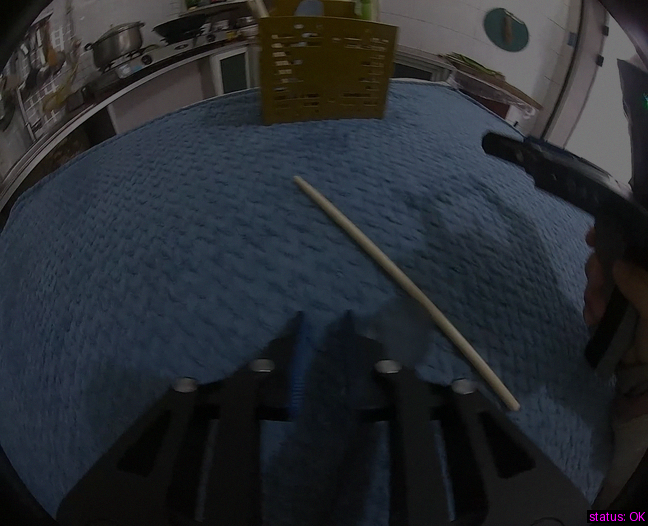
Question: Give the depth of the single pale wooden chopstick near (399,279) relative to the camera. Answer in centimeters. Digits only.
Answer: 14.4

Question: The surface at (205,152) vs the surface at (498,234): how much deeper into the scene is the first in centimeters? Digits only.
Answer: 4.1

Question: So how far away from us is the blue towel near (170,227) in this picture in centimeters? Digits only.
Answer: 16.0

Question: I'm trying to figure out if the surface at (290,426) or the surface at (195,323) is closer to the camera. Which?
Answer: surface at (290,426)

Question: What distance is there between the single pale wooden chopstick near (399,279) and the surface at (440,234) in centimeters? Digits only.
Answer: 5.8

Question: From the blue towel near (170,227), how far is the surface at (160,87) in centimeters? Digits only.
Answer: 104.4

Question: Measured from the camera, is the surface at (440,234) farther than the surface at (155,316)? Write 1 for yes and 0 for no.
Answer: 1

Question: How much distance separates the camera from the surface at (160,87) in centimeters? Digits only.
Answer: 69.4

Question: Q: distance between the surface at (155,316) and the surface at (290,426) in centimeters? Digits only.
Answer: 9.8

